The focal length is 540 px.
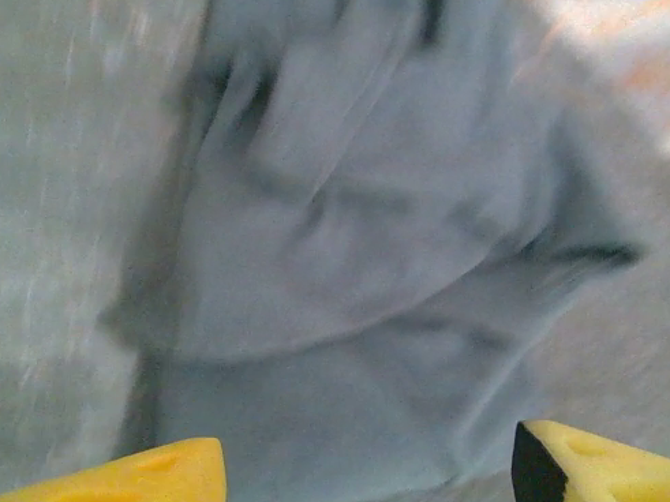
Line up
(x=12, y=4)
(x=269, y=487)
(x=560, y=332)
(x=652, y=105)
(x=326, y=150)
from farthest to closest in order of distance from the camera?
(x=652, y=105) > (x=560, y=332) > (x=326, y=150) > (x=269, y=487) > (x=12, y=4)

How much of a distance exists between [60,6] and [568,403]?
37.3 cm

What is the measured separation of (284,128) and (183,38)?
5.7 cm

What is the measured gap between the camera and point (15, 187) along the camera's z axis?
18.3cm

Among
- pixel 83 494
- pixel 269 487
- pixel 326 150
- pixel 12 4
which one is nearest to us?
pixel 83 494

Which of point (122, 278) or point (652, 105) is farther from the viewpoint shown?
point (652, 105)

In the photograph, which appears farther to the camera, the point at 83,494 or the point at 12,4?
the point at 12,4

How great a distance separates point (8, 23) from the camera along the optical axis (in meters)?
0.187

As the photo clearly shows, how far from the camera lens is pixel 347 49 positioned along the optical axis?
0.921 feet

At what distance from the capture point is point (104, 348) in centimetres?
19.4

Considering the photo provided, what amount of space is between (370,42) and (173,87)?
0.121 m

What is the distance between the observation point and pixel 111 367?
195mm

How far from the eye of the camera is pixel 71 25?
199 mm

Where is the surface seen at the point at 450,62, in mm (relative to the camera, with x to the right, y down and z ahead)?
(73, -119, 333)

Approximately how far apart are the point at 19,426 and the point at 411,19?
0.280 m

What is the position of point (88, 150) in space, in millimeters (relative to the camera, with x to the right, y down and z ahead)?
(-90, -36, 198)

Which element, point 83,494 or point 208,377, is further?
point 208,377

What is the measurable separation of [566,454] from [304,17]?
0.803 feet

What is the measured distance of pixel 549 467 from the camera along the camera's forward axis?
7.5 centimetres

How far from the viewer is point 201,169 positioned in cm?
22.4

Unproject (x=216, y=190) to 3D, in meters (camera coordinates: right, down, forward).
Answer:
(-0.049, -0.025, 0.227)

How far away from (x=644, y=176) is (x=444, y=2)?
291mm

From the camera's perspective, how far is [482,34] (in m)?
0.357
